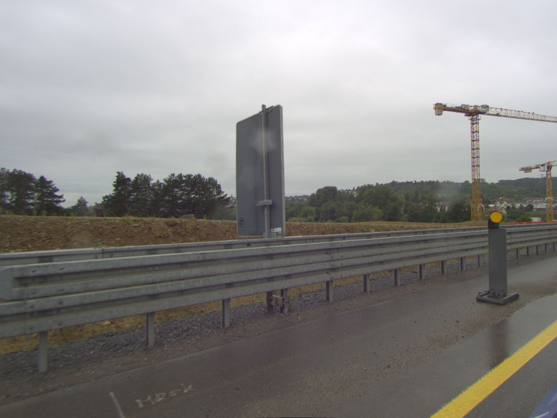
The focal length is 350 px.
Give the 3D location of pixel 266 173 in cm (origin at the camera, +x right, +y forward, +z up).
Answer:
(-18, 558, 55)

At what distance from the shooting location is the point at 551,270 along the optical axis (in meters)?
8.40

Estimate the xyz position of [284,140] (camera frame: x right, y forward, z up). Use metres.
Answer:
(0.10, 5.41, 1.03)

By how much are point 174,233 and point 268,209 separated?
7.66 metres

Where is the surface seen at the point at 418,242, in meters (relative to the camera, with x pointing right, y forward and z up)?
(3.05, 7.39, -0.70)

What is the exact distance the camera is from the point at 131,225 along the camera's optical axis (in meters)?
11.5

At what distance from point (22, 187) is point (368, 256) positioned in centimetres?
9038

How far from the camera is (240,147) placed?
20.5 ft

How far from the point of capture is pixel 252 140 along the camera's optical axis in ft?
19.8

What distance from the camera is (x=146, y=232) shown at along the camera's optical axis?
1171cm

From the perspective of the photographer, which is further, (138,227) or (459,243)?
(138,227)

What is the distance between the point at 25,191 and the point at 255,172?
307 ft

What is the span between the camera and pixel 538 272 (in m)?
8.10

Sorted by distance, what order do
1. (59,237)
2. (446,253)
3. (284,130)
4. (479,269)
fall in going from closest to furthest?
(284,130), (446,253), (479,269), (59,237)

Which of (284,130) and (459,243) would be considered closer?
(284,130)

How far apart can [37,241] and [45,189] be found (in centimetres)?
8608

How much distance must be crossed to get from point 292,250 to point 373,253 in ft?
6.44

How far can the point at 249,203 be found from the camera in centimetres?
602

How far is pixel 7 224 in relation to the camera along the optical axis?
9.92 m

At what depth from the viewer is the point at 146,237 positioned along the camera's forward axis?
11.5 m

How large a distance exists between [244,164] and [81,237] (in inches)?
267

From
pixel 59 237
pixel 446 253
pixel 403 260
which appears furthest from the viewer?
pixel 59 237

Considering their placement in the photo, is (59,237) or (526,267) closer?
(526,267)
